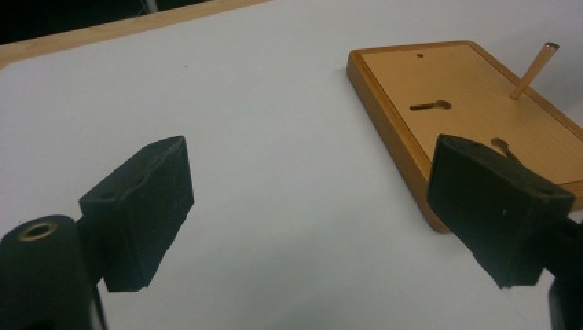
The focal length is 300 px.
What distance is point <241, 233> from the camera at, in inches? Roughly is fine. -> Approx. 7 inches
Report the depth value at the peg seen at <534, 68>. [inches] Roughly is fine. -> Approx. 8 inches
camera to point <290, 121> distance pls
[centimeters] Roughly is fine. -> Approx. 23 centimeters
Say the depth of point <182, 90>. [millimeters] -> Approx. 258 millimeters
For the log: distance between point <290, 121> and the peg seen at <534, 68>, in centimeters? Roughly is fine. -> Approx. 18 centimeters
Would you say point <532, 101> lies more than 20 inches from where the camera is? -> No
